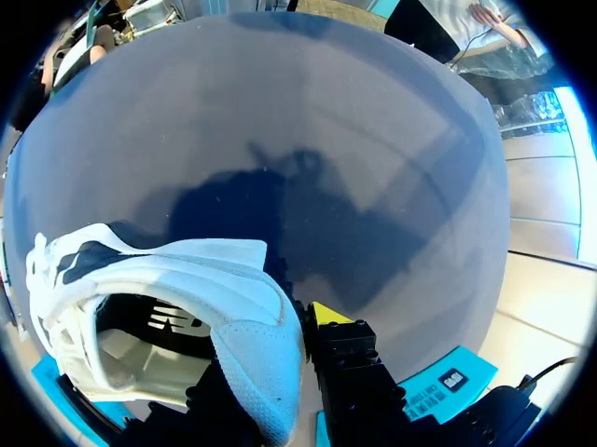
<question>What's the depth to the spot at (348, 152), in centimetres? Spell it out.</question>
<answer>nineteen centimetres</answer>
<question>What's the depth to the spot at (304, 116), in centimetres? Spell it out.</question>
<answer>eighteen centimetres</answer>
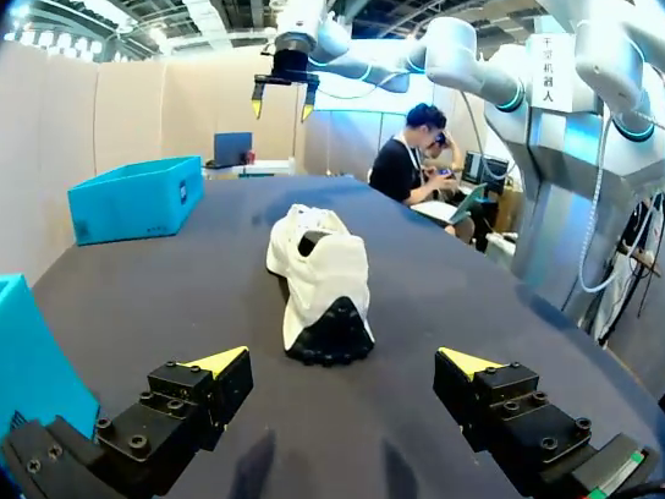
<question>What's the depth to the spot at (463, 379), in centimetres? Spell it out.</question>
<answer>seven centimetres</answer>
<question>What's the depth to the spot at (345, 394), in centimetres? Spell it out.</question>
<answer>twenty centimetres</answer>
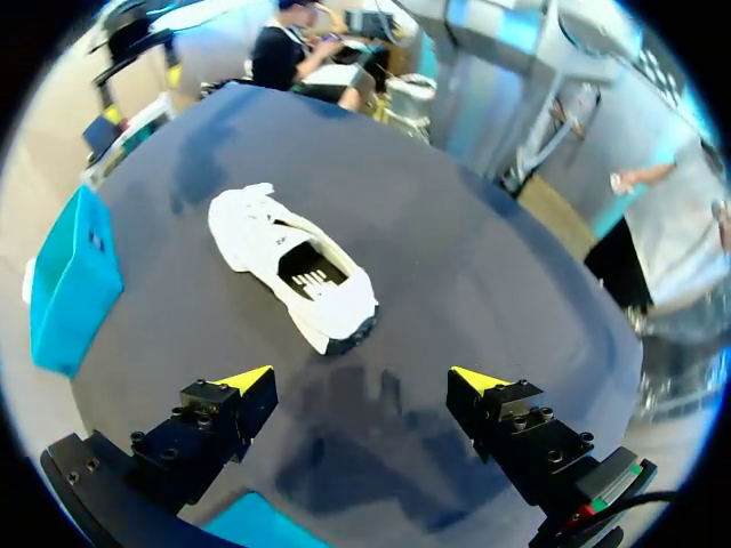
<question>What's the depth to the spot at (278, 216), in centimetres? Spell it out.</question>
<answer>twenty-five centimetres</answer>
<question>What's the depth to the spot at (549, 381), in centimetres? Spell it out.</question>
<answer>twenty-six centimetres</answer>
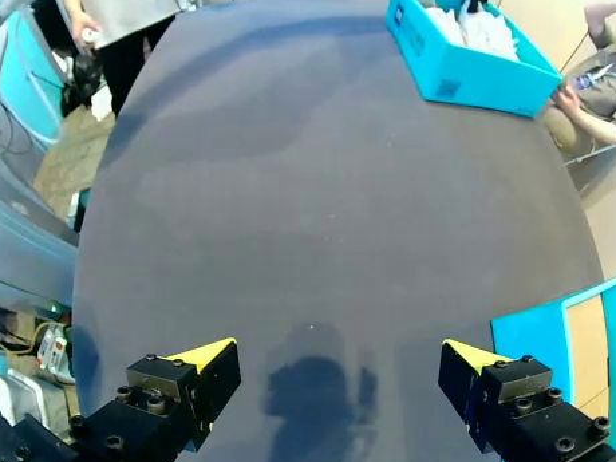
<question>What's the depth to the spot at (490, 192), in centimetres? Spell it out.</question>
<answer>thirty-nine centimetres</answer>
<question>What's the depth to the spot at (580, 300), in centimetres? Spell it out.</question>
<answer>nineteen centimetres</answer>
